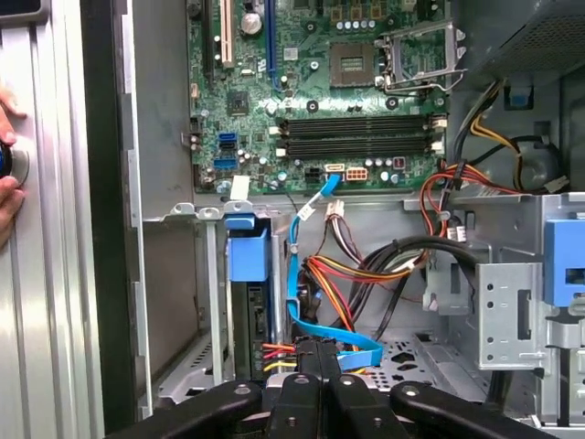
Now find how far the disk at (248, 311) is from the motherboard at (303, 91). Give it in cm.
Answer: 22.5 centimeters.
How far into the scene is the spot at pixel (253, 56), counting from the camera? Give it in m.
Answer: 0.352 meters.
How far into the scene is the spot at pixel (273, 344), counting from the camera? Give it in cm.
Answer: 22.0 centimeters.
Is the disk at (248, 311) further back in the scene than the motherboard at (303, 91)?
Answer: No.
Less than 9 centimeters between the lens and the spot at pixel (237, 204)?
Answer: No.
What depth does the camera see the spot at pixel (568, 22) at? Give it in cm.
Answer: 22.1 centimeters.
